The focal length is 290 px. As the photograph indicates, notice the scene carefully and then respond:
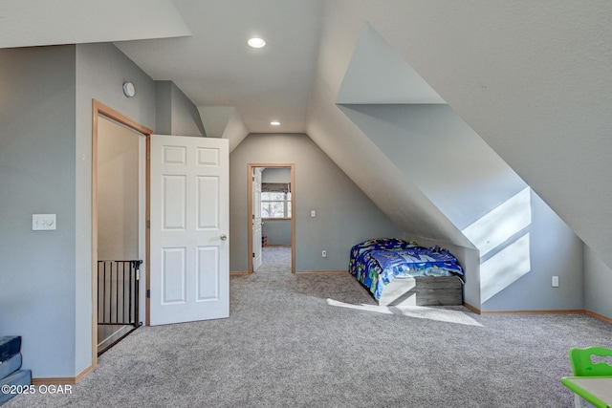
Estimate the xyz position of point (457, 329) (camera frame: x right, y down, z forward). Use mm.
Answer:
(1524, 1260, 2957)

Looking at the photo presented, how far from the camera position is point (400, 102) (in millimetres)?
3162

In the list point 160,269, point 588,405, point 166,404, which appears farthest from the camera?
point 160,269

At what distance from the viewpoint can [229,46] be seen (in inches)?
99.8

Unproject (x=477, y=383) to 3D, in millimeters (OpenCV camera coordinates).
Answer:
(1176, 1232, 2016)

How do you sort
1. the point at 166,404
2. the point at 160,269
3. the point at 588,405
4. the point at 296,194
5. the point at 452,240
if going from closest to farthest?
1. the point at 588,405
2. the point at 166,404
3. the point at 160,269
4. the point at 452,240
5. the point at 296,194

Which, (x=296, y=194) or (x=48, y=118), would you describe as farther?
(x=296, y=194)

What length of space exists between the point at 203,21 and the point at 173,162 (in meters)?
1.54

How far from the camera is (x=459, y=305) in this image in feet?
12.2

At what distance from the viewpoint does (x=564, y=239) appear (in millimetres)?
3441

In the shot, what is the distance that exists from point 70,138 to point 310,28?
6.38ft

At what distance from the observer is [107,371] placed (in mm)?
2227

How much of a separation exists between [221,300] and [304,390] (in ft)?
5.46

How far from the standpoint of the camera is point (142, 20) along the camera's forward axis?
197 cm

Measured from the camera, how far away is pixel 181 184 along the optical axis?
3232mm

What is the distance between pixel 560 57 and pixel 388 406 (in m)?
1.92

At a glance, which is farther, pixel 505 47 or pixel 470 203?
pixel 470 203

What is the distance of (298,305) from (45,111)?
10.1 feet

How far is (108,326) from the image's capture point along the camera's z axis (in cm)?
335

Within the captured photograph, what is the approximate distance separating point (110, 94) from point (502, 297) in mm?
4491

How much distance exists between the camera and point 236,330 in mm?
2965

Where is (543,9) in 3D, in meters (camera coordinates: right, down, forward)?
(0.71, -0.58, 0.88)

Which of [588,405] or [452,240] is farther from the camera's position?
[452,240]
